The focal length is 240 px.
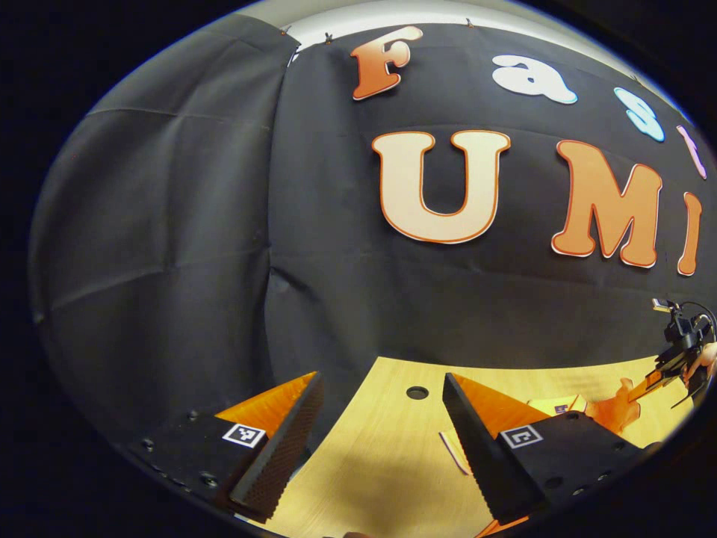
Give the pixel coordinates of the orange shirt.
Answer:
(608,411)

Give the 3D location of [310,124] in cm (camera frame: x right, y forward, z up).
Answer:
(-15.5, 57.4, 48.1)

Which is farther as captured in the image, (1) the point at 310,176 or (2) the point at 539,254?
(1) the point at 310,176

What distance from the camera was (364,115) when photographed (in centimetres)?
55.9

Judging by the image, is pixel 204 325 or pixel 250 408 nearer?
pixel 250 408

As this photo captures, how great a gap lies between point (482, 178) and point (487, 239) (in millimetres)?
167

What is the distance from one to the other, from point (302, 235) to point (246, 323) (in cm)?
30.2

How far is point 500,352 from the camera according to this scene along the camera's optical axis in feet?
1.834

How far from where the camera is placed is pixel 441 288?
1.938 feet

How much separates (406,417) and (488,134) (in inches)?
30.66

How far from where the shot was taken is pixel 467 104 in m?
0.416

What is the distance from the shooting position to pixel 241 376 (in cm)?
52.6

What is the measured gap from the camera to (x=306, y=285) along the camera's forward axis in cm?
65.3

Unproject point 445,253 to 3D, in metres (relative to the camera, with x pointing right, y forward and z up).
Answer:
(0.214, 0.561, 0.044)

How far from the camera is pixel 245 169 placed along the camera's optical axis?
0.520m

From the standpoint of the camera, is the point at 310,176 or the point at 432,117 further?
the point at 310,176

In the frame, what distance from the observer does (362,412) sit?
1.543 feet

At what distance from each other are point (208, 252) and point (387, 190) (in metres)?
0.471
